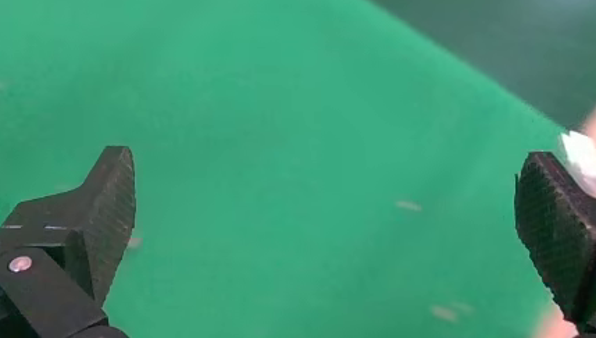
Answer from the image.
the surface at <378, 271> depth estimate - 43 cm.
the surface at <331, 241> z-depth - 44 cm.
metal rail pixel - Not in frame.
